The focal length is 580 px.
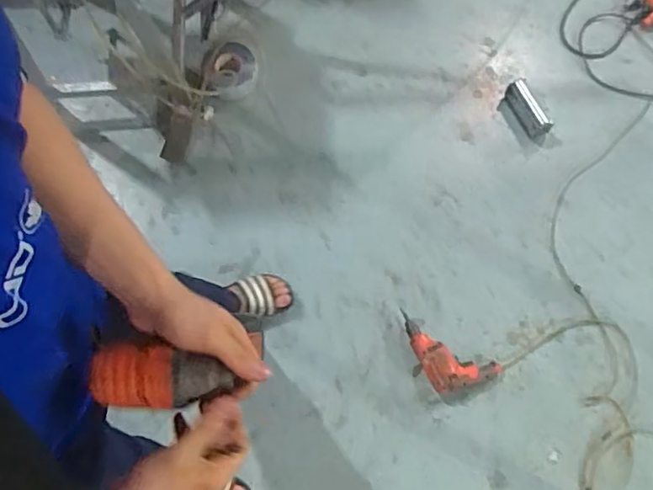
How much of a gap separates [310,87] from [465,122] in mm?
475

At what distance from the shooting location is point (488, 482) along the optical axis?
137.9cm

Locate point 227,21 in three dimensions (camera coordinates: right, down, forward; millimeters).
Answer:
(-311, -704, 1821)

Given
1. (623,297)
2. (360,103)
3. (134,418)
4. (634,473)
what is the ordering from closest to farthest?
(134,418), (634,473), (623,297), (360,103)

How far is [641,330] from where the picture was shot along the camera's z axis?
1551 millimetres

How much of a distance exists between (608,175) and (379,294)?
2.541 feet

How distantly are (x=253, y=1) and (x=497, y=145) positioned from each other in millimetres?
893

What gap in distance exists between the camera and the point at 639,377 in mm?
1516

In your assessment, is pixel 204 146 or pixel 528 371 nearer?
pixel 528 371

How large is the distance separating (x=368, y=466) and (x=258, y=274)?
545 mm

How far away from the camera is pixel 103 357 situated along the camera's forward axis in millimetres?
507

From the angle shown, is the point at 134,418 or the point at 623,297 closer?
the point at 134,418

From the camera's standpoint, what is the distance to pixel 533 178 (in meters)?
1.654

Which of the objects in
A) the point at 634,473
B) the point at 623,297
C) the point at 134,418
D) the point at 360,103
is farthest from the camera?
the point at 360,103

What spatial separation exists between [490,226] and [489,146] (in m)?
0.255

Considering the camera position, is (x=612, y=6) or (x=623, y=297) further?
(x=612, y=6)

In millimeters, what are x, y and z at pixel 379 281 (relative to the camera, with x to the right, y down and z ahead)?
(136, 95, 1499)

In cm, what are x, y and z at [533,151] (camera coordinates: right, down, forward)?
(60.0, -26.9, 167.3)

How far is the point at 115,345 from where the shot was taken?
1.663ft

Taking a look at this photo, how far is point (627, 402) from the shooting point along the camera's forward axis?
58.12 inches

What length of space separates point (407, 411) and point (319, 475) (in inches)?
10.46

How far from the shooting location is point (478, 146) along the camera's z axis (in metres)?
1.683

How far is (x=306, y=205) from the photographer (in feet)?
5.259
